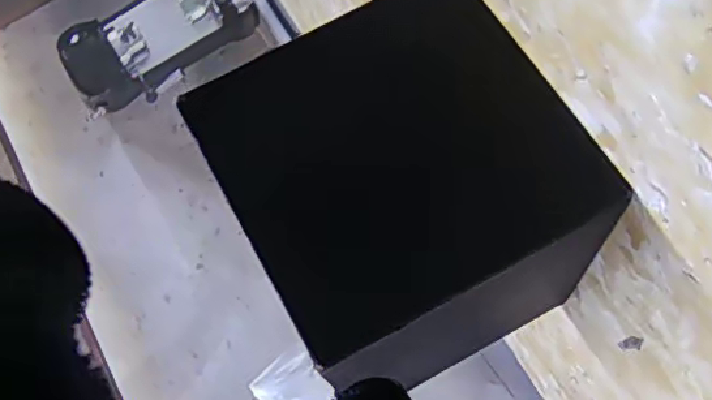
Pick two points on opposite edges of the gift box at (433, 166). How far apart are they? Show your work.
True size ~ 14.7 cm
Opposite edges: (259, 262), (561, 97)
Size in the image = sqrt((561 - 259)**2 + (262 - 97)**2) = 344 px
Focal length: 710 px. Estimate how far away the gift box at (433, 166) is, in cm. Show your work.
Distance from the camera = focal length * true size / size in the image = 710 * 14.7 / 344 = 30.3 cm
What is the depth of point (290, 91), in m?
0.32
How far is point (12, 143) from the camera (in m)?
0.77
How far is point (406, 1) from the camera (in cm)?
33.0
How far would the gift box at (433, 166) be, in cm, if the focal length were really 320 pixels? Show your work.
Distance from the camera = focal length * true size / size in the image = 320 * 14.7 / 344 = 13.7 cm
